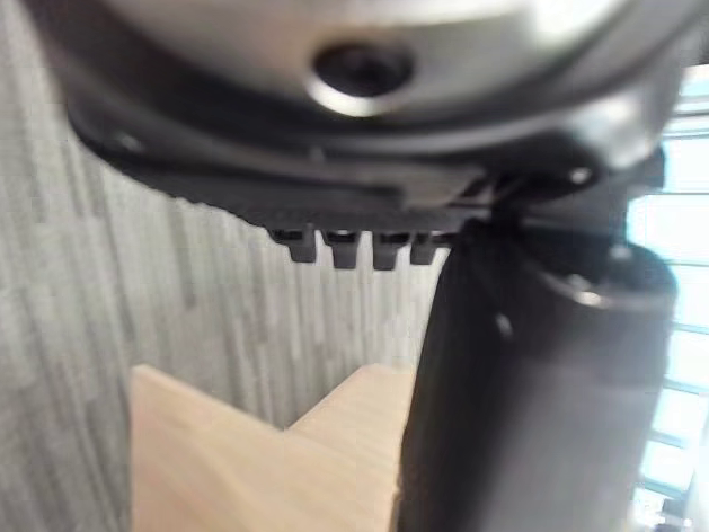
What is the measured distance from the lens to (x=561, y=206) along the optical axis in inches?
1.94

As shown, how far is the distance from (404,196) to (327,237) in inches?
3.37

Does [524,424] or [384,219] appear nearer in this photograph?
[524,424]

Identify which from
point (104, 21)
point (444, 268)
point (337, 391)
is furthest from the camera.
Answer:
point (337, 391)

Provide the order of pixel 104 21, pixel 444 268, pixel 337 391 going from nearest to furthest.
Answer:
1. pixel 104 21
2. pixel 444 268
3. pixel 337 391

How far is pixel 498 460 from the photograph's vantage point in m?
0.049

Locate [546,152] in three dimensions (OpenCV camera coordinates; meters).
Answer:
(0.026, -0.015, 0.046)

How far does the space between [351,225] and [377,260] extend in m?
0.052

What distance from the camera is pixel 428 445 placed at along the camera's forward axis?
58mm

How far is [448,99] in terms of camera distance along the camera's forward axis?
0.044 metres

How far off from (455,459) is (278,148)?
5.6 centimetres

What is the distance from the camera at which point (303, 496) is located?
13.61 inches

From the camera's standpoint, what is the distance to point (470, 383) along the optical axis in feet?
0.170

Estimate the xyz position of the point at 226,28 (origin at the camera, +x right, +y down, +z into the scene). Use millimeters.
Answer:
(-15, -27, 41)

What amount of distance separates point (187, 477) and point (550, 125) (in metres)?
0.635

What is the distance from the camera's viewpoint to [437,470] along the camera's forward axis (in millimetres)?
55

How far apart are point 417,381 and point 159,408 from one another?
595mm

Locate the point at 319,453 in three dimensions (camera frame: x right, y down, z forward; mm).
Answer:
(-35, 191, 334)

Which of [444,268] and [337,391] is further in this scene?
[337,391]

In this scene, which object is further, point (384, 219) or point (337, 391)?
point (337, 391)

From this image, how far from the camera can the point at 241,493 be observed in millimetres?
419

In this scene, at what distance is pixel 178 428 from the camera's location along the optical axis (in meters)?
0.495

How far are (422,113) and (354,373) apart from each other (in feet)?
3.665
